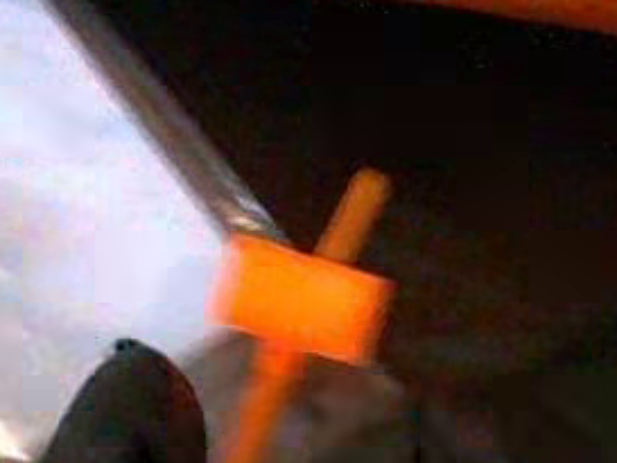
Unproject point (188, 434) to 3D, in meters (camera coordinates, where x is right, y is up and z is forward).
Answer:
(-0.012, -0.020, 0.087)

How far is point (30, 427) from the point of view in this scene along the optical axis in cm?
13.2

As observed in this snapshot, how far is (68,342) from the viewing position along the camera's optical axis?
13.9cm

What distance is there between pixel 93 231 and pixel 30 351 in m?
0.023

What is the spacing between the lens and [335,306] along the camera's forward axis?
0.135 m

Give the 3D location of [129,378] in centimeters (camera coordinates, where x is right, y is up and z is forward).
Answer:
(-1.7, -1.4, 8.7)

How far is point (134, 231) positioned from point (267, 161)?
0.029 metres

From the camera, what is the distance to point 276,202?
6.36 inches

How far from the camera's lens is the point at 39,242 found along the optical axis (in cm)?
14.7

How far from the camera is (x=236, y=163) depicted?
0.538 ft

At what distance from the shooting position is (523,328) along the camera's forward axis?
0.160 meters

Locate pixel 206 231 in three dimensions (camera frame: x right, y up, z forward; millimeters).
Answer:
(-17, 0, 154)

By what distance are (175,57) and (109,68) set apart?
13mm

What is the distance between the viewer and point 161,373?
0.090m

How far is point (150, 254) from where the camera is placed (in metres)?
0.149
